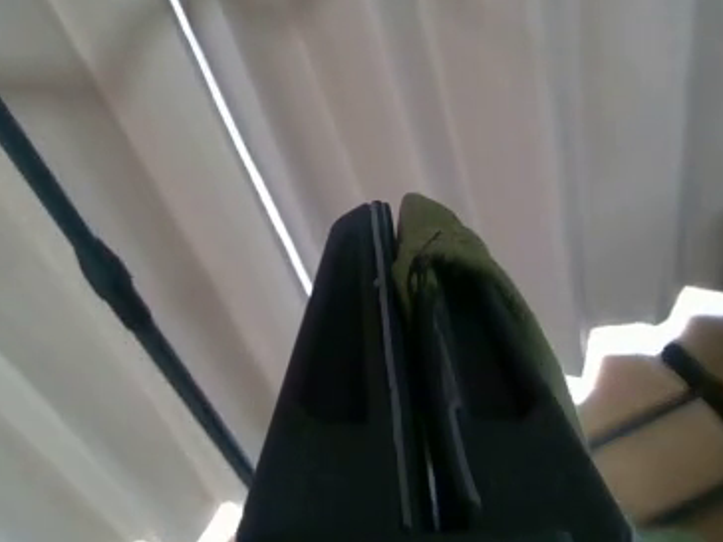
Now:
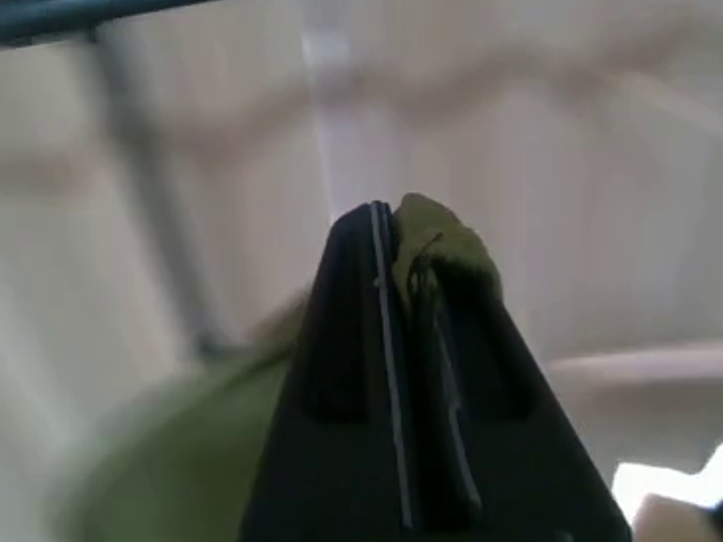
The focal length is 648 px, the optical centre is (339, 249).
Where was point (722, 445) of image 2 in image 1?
[676, 292]
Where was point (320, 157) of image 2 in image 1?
[199, 71]
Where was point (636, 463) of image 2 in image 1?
[599, 325]
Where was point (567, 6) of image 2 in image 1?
out of view
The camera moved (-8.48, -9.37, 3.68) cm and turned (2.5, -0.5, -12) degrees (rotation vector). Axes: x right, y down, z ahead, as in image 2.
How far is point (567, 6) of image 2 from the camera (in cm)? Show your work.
Match in image 1: out of view, so can't triangulate
Depth by eye ~ 62.3 cm
